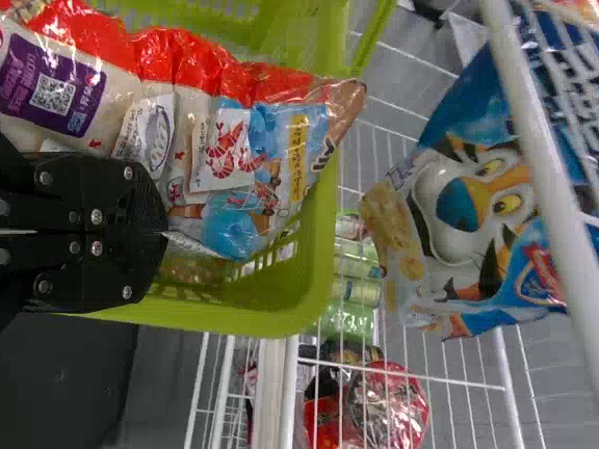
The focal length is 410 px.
Query: Between the point at (394, 25) and the point at (335, 410), which is at greater depth?
Result: The point at (394, 25).
Query: Depth order question: does the point at (555, 248) come after the point at (436, 219) going away from the camera? Write 1 for yes and 0 for no.
Result: 0
Query: How distant is the point at (555, 248) from the point at (541, 71)? I need it in centimeters.
Result: About 26.4 centimetres.
